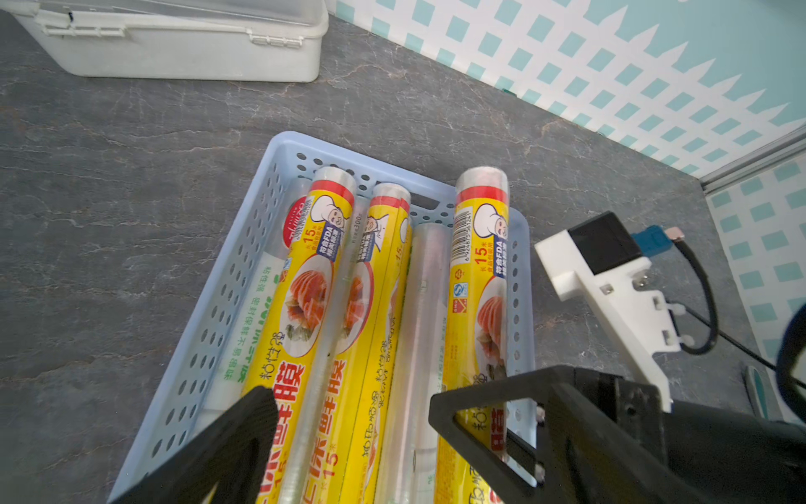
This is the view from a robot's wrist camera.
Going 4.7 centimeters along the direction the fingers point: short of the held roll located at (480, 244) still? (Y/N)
Y
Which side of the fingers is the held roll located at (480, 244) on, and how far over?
Right 5.2 centimeters
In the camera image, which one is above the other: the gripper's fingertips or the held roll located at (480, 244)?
The held roll located at (480, 244)
